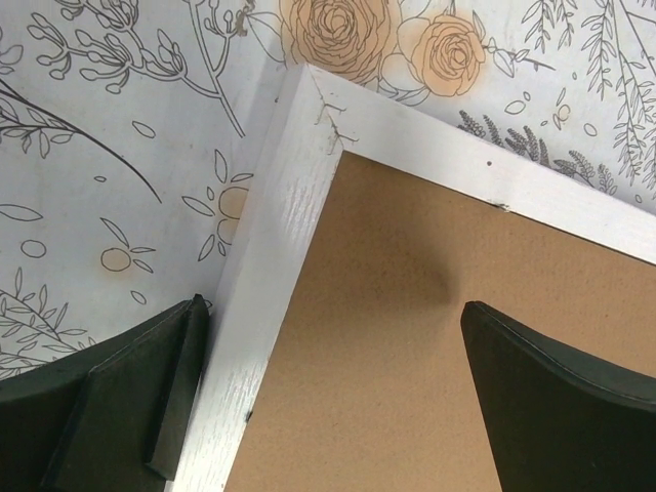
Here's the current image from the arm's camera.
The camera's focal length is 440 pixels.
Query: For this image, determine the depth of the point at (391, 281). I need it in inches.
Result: 5.8 inches
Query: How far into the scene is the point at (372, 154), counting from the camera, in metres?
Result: 0.130 metres
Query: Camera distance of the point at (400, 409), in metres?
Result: 0.167 metres
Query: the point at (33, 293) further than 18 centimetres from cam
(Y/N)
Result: N
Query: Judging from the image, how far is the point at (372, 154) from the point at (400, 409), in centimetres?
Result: 9.8 centimetres
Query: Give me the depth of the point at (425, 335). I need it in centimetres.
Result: 15.8 centimetres
